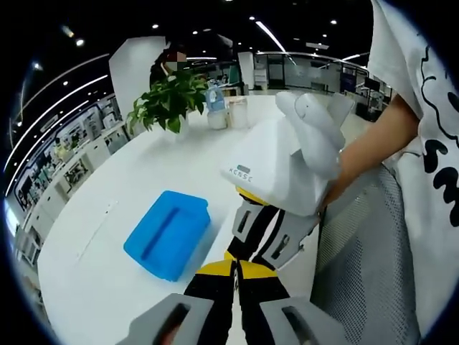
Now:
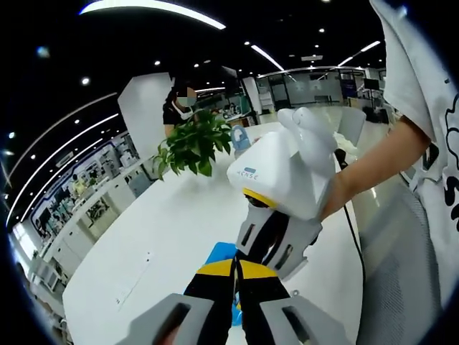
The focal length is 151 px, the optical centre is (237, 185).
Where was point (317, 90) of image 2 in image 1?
[315, 77]
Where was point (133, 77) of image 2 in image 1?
[128, 38]
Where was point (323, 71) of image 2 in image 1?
[326, 61]
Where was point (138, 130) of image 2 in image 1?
[125, 92]
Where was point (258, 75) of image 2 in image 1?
[257, 52]
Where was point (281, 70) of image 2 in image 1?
[282, 51]
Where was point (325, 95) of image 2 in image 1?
[323, 84]
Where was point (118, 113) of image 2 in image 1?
[107, 74]
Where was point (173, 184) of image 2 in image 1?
[145, 141]
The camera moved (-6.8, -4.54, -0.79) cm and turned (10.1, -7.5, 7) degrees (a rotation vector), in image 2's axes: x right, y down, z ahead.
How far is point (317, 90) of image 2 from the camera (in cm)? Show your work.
Same point in image 1: (315, 77)
Lens distortion: too large to triangulate
Depth ≈ 453.5 cm
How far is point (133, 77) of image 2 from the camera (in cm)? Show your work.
Same point in image 1: (128, 38)
Lens distortion: too large to triangulate
Depth ≈ 184.0 cm
